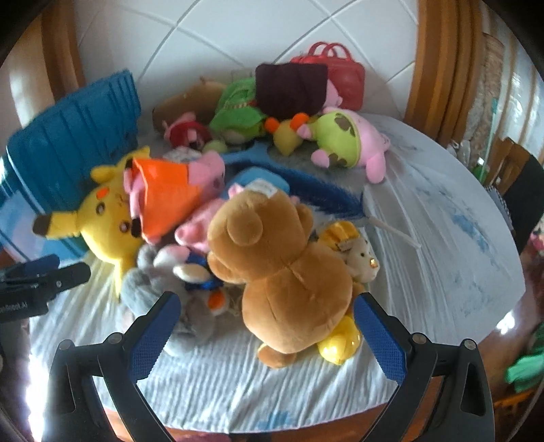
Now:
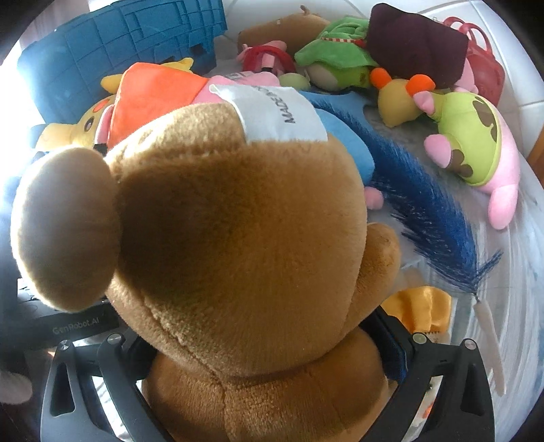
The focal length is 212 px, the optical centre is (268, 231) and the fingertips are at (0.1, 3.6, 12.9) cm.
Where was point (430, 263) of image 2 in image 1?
[335, 215]
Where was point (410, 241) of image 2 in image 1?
[321, 211]
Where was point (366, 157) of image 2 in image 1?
[283, 183]
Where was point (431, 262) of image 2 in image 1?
[335, 215]
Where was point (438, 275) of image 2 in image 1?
[340, 218]
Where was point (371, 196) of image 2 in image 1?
[293, 200]
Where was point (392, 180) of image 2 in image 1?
[300, 188]
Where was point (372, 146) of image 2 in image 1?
[284, 176]
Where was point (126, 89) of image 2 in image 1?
[149, 179]
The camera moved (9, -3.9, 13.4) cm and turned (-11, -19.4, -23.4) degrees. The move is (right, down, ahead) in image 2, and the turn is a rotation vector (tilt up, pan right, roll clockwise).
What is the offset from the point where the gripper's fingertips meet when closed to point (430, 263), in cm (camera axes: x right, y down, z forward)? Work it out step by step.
Match in image 1: (335, 215)
Lens distortion: too large to triangulate
Depth ≈ 12.4 cm
Right of the camera ≈ 12.3 cm
Down from the camera ≈ 2.4 cm
Offset = (right, down, depth) - fingertips = (12.3, 2.4, 12.4) - (0.1, 3.6, 12.9) = (12.2, -1.2, -0.5) cm
Would the fingertips close on that exact spot? no
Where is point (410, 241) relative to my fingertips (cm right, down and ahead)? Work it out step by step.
Match in image 1: (321, 211)
Lens distortion: too large to triangulate
Depth ≈ 13.8 cm
Right of the camera ≈ 11.1 cm
Down from the camera ≈ 0.8 cm
Offset = (right, down, depth) - fingertips = (11.1, 0.8, 13.8) - (0.1, 3.6, 12.9) = (11.0, -2.8, 0.9) cm
Would the fingertips close on that exact spot? no
